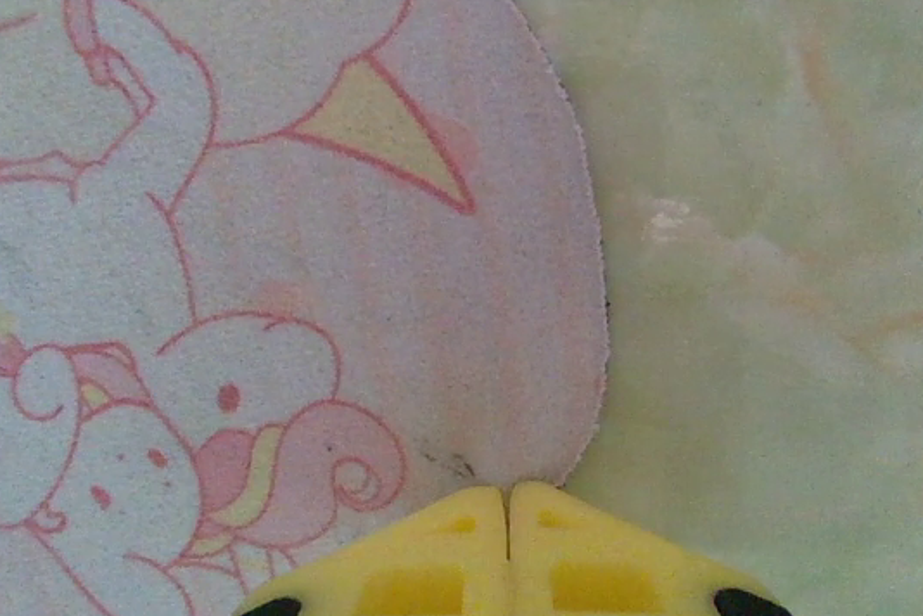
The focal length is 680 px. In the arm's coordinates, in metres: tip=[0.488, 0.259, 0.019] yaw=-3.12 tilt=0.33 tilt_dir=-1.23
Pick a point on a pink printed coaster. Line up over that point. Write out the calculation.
Pink printed coaster: pixel (268, 237)
Where the gripper would land: (508, 511)
Gap right in the picture ≈ -0.032 m
Gap up in the picture ≈ 0.039 m
Picture right, in the arm's axes = (cos(yaw), sin(yaw)) = (cos(-3.12), sin(-3.12)) = (-1.000, -0.022)
Picture up, in the arm's axes = (-sin(yaw), cos(yaw)) = (0.022, -1.000)
Move = gap right × picture right + gap up × picture up = -0.032 × (-1.000, -0.022) + 0.039 × (0.022, -1.000) = (0.033, -0.038) m
New position = tip + move = (0.488, 0.259) + (0.033, -0.038) = (0.521, 0.221) m
Length of the move = √(0.033² + (-0.038)²) = 0.050 m
Already lined up (within 0.02 m)? 0.050 ≥ 0.02, so no
